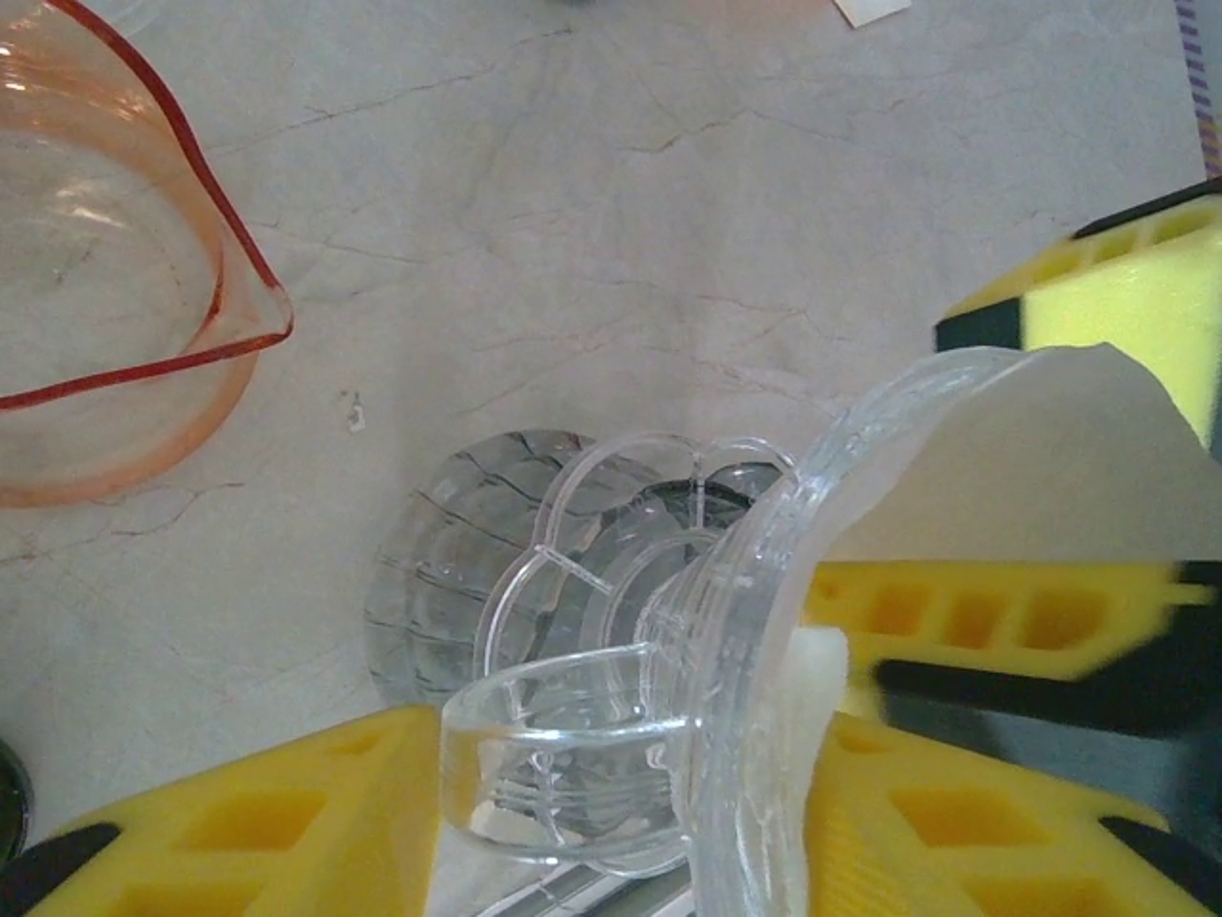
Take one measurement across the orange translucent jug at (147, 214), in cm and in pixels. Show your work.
Actual size: about 11.5 cm
Endpoints: (147, 62), (147, 480)
Size in pixels = 480 - 62 = 418 px
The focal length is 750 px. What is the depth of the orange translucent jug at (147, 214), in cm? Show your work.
Distance from the camera = focal length * actual size / size in pixels = 750 * 11.5 / 418 = 20.6 cm
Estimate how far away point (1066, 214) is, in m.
0.422
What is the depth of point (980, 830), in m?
0.071
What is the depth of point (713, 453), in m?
0.299
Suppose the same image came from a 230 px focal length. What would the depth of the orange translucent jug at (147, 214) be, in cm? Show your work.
Distance from the camera = focal length * actual size / size in pixels = 230 * 11.5 / 418 = 6.3 cm
